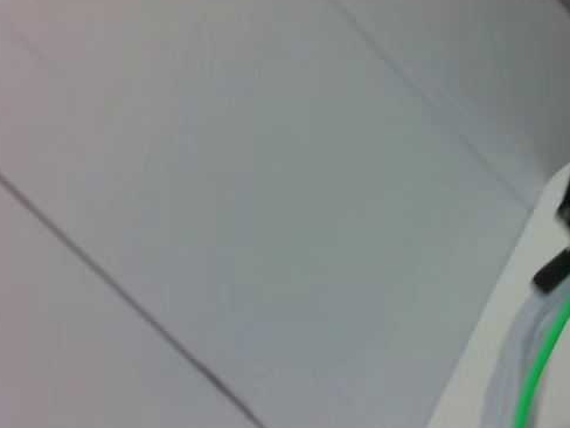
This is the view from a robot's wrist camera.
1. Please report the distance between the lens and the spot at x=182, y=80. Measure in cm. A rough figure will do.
Approx. 53 cm
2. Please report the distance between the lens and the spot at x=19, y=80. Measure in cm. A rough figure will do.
Approx. 47 cm
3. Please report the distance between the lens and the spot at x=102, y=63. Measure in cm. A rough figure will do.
Approx. 50 cm
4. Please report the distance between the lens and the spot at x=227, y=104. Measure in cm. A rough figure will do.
Approx. 55 cm
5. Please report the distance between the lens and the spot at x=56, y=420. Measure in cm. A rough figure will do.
Approx. 42 cm
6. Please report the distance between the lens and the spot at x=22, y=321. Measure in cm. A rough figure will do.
Approx. 43 cm
